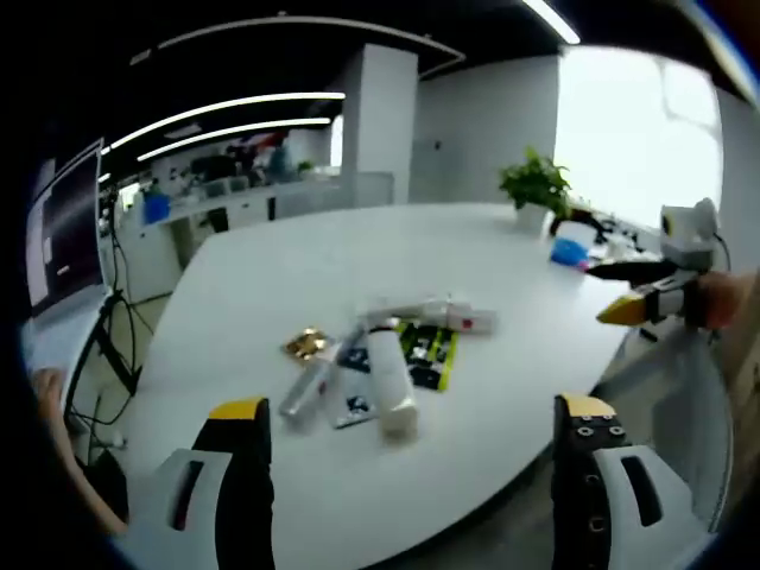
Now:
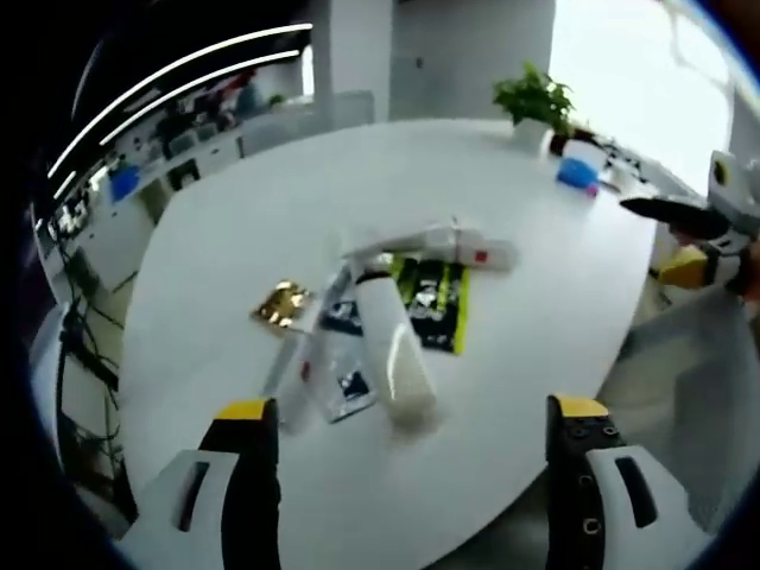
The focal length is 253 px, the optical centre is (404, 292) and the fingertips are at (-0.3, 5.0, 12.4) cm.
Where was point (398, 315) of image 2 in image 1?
[398, 356]
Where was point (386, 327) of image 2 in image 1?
[387, 362]
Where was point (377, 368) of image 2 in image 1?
[377, 389]
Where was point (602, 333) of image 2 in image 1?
[571, 380]
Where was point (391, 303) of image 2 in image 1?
[393, 348]
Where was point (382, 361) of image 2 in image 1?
[382, 384]
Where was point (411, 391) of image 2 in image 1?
[400, 405]
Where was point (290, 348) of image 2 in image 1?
[311, 373]
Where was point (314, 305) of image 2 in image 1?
[333, 346]
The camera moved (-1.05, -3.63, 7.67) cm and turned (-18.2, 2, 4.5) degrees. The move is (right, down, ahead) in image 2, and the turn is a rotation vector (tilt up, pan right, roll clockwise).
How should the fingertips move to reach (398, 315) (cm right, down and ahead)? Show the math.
Same point in image 1: (398, 356)
Lens distortion: small
With the camera's turn undone = (398, 356) rotated by (18.2, -2, -4.5) degrees = (391, 275)
Disparity in y = 275 − 315 = -40 px
Pixels from centre = 275 − 292 = -17 px
Depth = (focal length × move down − pixels from centre × move ahead) / disparity = (253 × (-3.63) − (-17) × 7.67) / (-40) = (-918.39 − (-130.39)) / (-40) = -788 / (-40) = 19.7 cm
Right of the camera = (x − centre x) × depth / focal length = (398 − 404) × 19.7 / 253 = -0.5 cm
Down from the camera = (y − centre y) × depth / focal length = (315 − 292) × 19.7 / 253 = 1.8 cm
From the fingertips = (right, down, depth) − fingertips = (-0.5, 1.8, 19.7) − (-0.3, 5.0, 12.4) = (-0.2, -3.2, 7.3) cm
If I closed now, would that point be between the fingertips? no
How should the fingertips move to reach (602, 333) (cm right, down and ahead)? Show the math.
Same point in image 1: (571, 380)
Lens distortion: too large to triangulate
Depth ≈ 23.3 cm
Right of the camera ≈ 24.0 cm
Down from the camera ≈ 4.9 cm
From the fingertips = (right, down, depth) − fingertips = (24.0, 4.9, 23.3) − (-0.3, 5.0, 12.4) = (24.3, -0.1, 10.9) cm
If I closed now, would that point be between the fingertips? no
